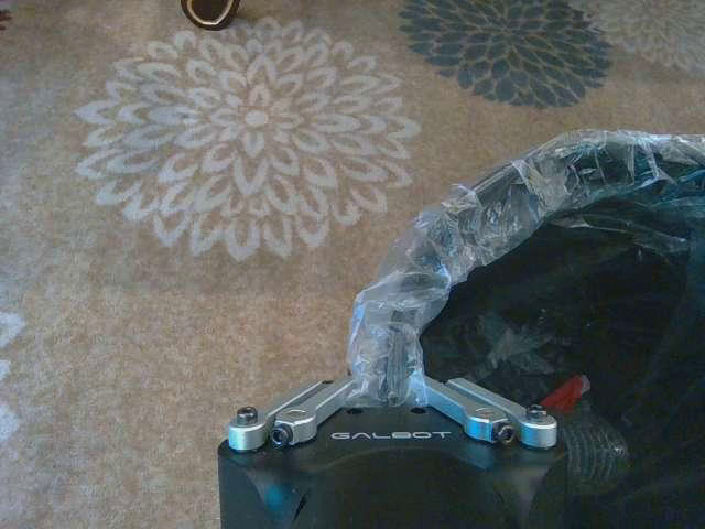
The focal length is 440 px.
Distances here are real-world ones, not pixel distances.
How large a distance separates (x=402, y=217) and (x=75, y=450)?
0.42m

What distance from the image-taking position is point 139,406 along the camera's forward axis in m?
0.42

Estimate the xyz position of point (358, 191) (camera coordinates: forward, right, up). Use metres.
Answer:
(0.565, 0.005, 0.103)

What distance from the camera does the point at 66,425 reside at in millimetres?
401

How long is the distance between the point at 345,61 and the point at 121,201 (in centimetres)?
39.5

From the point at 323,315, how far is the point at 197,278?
0.481 ft

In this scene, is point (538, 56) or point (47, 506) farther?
point (538, 56)

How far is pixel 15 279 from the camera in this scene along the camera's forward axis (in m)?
0.46

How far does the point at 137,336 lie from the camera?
0.45 metres

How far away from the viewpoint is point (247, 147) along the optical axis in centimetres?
57.8

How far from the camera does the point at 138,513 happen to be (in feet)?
1.23

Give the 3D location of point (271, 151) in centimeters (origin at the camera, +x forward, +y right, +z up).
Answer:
(57.9, -11.1, 15.9)

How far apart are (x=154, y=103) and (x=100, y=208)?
0.18 meters

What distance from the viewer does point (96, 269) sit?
0.47 meters

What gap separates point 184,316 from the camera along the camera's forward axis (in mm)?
461

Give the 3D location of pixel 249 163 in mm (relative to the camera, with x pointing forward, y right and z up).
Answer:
(566, -137, 140)

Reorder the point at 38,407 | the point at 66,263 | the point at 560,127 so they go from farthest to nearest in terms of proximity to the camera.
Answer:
the point at 560,127, the point at 66,263, the point at 38,407

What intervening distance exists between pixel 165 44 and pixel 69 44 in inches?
5.23

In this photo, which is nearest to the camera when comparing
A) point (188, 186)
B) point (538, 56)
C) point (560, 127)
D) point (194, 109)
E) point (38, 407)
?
point (38, 407)

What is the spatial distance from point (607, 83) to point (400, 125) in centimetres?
38.8

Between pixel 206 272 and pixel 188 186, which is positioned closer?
pixel 206 272

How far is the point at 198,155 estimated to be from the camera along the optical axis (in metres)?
0.56
